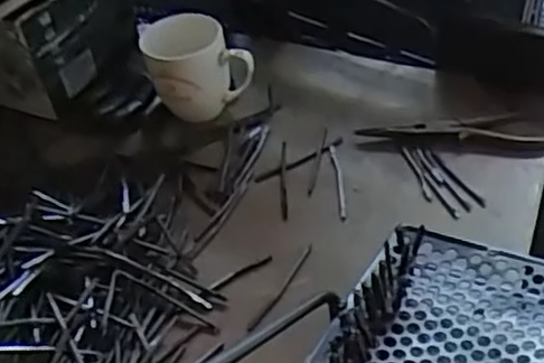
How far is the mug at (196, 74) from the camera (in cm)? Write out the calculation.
Opposite edges: (145, 67), (255, 67)
Real span ≈ 10.9 cm
Span in the image = 255 − 145 = 110 px
Focal length ≈ 740 px
Distance from the camera = focal length × real span ÷ span in the image = 740 × 10.9 ÷ 110 = 73.3 cm
